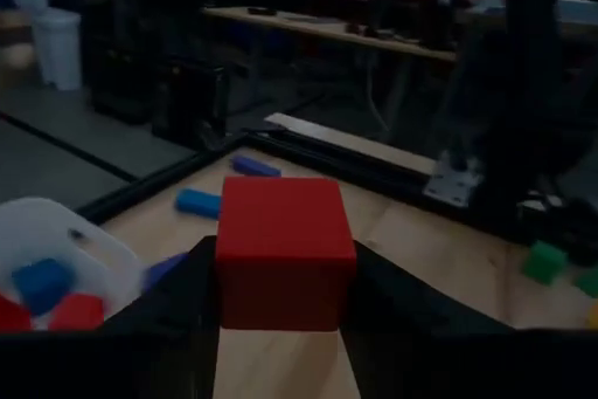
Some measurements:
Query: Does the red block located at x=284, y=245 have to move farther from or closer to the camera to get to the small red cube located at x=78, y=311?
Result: farther
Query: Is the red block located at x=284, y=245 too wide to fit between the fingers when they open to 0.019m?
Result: Yes.
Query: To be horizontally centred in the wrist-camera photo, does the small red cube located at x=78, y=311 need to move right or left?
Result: right
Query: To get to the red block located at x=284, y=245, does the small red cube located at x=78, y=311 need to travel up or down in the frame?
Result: up
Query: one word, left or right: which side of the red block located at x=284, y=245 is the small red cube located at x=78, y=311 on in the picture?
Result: left
